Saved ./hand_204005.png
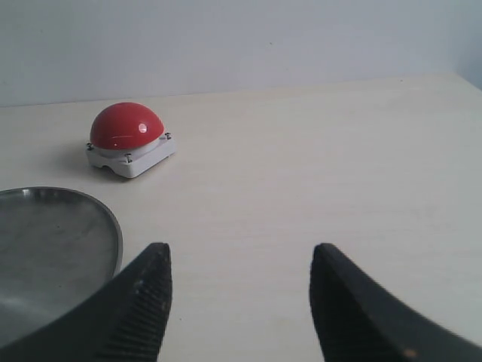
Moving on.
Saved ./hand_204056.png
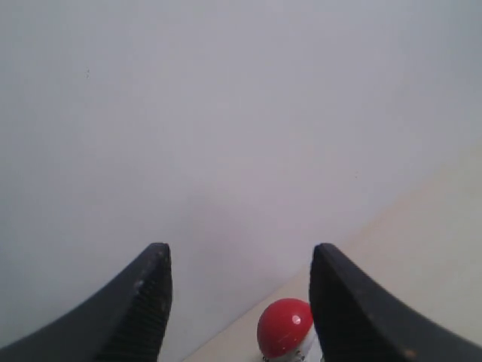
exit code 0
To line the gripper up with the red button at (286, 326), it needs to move 60 millimeters to the right.
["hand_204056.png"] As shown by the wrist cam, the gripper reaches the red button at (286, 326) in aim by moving down.
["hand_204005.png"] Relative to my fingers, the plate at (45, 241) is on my left.
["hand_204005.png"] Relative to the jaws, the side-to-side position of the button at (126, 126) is 127 millimeters to the left.
